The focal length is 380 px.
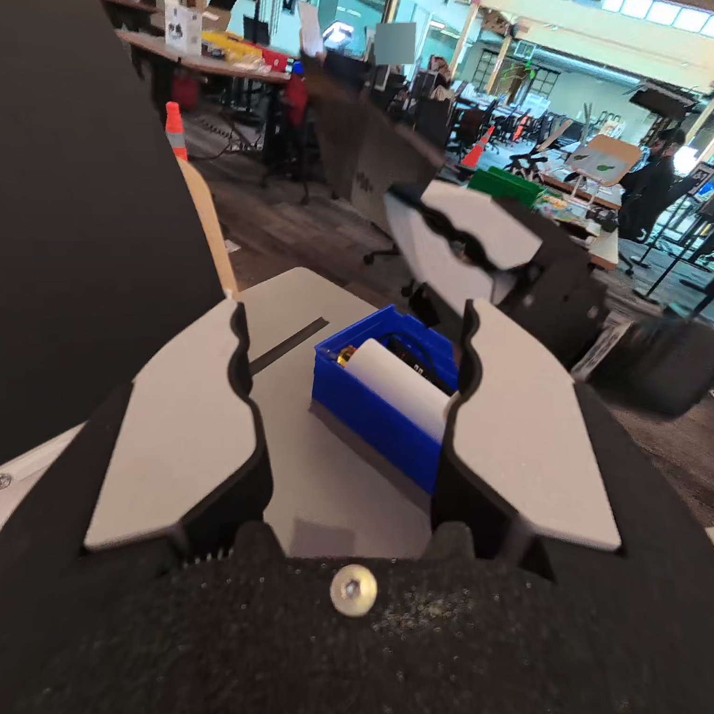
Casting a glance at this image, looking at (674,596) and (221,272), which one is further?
(221,272)

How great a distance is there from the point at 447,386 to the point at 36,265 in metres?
0.546

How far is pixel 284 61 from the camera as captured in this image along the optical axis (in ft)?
9.196

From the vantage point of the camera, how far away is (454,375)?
2.129 ft

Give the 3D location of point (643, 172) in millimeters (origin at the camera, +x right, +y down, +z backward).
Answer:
(2203, -1441, -2776)

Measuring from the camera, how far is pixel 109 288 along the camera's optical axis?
0.337 meters

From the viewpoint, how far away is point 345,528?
0.472 metres

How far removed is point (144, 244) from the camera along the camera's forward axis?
1.178 feet

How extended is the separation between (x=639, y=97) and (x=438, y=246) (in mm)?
2651

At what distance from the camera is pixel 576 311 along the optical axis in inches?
8.84

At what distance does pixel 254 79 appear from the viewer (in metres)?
2.333

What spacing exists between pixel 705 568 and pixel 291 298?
0.775 metres

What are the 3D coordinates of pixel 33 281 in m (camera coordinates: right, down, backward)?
(-0.254, -0.063, -0.294)

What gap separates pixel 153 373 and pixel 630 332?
208 mm

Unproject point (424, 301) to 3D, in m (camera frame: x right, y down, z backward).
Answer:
(0.044, -0.038, -0.241)

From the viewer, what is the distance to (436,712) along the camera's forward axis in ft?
0.141

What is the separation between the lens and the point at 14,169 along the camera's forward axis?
0.929 ft

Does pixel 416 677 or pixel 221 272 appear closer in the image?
pixel 416 677

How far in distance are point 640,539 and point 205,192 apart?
0.466m
